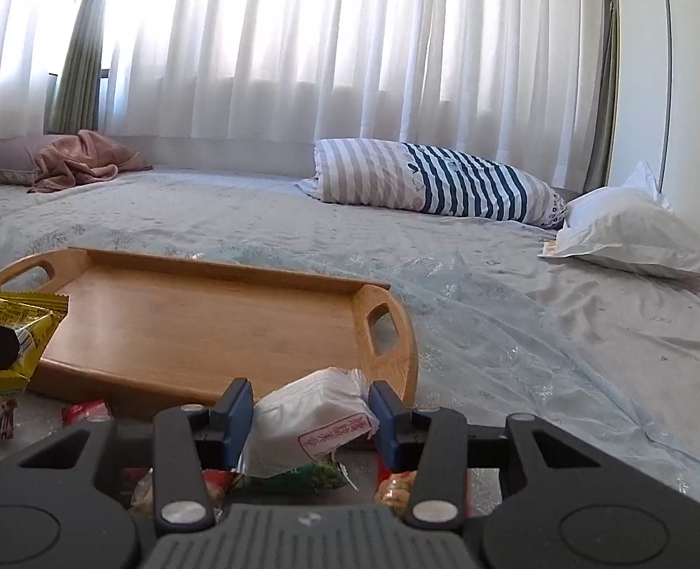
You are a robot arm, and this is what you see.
[request] How much distance separates the camera from the surface at (172, 172) (meters)? Round it.
[reply] 1.5
[request] Depth reading at the surface at (392, 87) (meters)? Round it.
[reply] 1.6
[request] Please report the distance between the lens and the surface at (580, 309). Report lengths in meters. Round it.
[reply] 0.6
